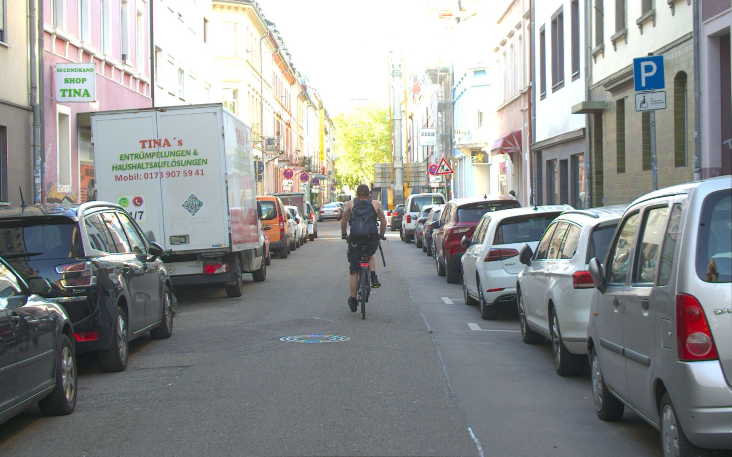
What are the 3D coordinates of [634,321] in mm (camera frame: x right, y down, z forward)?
(1628, 584, 7854)

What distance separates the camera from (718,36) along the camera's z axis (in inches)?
810

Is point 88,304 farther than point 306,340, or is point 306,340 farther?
point 306,340

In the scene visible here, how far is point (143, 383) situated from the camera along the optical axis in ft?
37.3

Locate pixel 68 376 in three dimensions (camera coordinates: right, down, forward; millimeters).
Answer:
(-2156, 1113, 9555)

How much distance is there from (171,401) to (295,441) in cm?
232

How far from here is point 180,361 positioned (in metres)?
12.7

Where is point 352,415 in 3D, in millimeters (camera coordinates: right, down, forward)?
(-75, 1334, 9144)

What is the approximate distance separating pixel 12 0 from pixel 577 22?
1671 cm

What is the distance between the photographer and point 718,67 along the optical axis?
2063cm

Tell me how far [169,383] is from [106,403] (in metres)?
1.10

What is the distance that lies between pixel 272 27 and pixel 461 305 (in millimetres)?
61014

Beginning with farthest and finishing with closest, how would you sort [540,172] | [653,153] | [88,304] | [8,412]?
[540,172] > [653,153] > [88,304] > [8,412]

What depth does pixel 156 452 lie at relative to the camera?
26.3 ft

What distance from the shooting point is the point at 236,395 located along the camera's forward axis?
33.5 ft

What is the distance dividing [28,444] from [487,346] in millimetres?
6304

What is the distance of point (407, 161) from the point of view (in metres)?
77.8

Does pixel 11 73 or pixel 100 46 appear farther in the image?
pixel 100 46

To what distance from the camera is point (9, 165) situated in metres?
23.7

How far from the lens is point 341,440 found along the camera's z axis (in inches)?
326

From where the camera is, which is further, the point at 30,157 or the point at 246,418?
the point at 30,157

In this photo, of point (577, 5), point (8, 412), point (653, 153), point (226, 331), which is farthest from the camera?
point (577, 5)

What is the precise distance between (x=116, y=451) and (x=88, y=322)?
3.82 meters
